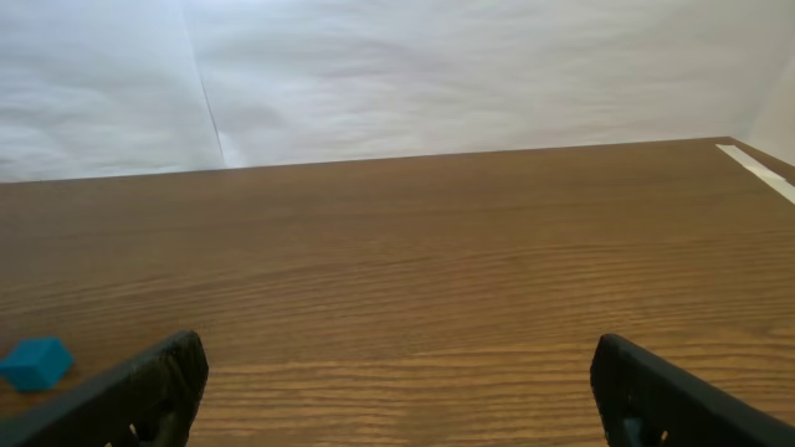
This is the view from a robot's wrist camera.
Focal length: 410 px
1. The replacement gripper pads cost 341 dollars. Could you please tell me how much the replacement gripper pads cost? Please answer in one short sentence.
The replacement gripper pads cost 341 dollars.
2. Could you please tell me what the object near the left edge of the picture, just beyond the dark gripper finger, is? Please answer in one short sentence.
It is a small blue cube.
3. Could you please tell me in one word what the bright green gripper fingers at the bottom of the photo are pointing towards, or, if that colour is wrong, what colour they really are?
Black
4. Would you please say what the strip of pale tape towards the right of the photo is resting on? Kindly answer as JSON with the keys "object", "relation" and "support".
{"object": "strip of pale tape", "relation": "on", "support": "wooden tabletop"}
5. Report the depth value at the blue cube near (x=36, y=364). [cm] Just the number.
29.0
